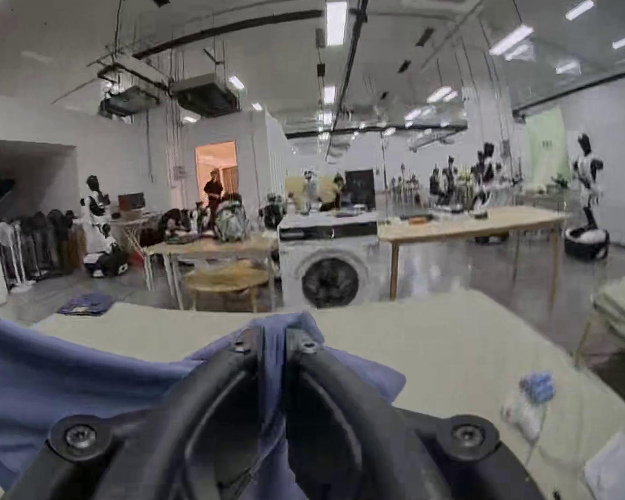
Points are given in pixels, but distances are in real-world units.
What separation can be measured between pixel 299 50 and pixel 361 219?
730.7cm

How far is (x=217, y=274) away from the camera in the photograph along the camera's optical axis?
2.044 metres

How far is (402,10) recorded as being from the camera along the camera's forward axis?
14.297 feet

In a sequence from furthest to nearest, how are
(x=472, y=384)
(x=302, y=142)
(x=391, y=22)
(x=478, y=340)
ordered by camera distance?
(x=302, y=142) → (x=391, y=22) → (x=478, y=340) → (x=472, y=384)

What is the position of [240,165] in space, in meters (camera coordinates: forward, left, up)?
(6.137, 1.769, 2.105)

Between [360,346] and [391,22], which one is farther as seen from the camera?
[391,22]

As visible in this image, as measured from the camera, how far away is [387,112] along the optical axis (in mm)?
7633

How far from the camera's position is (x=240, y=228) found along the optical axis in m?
1.723

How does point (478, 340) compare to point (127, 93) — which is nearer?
point (478, 340)

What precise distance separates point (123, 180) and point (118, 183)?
18.8cm

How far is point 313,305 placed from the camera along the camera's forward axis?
1640 millimetres

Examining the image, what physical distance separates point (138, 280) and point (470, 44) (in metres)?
8.618

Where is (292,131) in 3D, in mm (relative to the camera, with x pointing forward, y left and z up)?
(7970, 581, 3850)

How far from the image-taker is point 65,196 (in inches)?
139.17

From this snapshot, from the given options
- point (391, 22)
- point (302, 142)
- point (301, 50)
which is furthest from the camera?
point (302, 142)

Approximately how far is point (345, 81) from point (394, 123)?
2.603 m

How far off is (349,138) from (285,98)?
2513 mm

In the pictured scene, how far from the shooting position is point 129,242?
3.966 metres

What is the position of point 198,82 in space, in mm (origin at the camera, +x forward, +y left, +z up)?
(4180, 2212, 3332)

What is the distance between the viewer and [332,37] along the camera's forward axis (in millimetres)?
3242

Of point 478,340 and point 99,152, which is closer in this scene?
point 478,340

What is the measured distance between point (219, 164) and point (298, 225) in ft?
18.102

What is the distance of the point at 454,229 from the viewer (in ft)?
5.069
